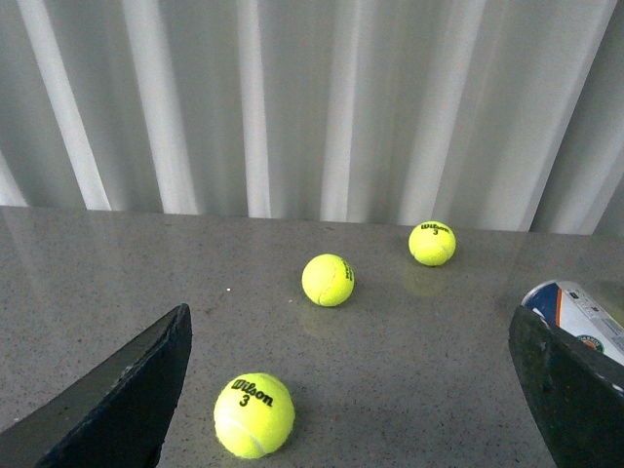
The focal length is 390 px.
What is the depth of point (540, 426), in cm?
8.9
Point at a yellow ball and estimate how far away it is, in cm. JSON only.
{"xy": [254, 409], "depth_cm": 31.3}
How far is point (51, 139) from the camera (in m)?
0.663
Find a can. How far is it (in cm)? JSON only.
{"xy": [566, 306], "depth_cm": 39.8}
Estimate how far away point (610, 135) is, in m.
0.605
